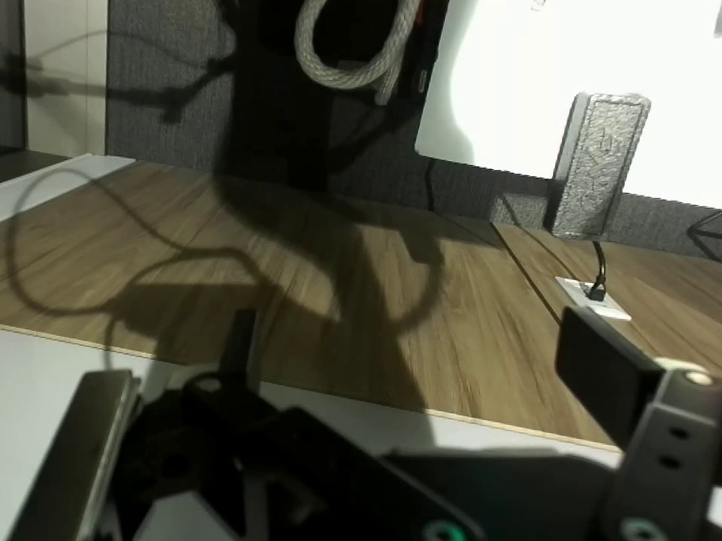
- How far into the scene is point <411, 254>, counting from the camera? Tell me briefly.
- 111.1 cm.
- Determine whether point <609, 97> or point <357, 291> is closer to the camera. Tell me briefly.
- Point <609, 97>, by the look of it.
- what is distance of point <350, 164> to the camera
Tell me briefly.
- It's about 140.5 cm away.
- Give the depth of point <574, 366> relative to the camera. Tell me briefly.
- It's about 15.9 cm away.
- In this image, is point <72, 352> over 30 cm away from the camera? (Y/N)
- Y
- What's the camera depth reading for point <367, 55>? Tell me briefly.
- Close to 54.3 cm.
